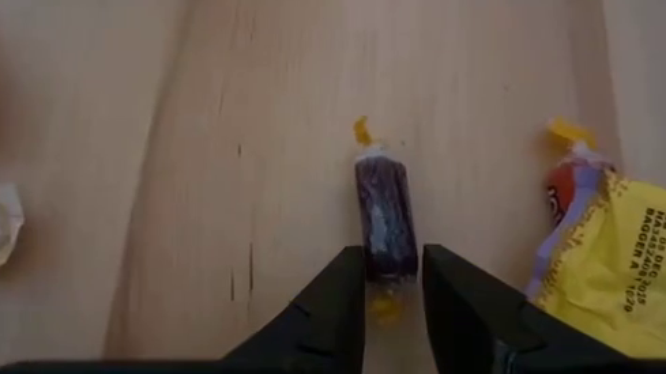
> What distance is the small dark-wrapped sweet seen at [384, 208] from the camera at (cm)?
10.8 cm
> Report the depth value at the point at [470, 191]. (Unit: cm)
12.3 cm
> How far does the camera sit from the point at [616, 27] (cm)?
14.6 cm
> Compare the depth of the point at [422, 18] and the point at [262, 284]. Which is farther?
The point at [422, 18]
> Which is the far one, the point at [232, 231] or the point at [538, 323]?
The point at [232, 231]
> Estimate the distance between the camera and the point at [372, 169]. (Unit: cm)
11.3 cm
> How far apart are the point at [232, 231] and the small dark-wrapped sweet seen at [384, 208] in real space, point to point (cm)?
3.9 cm
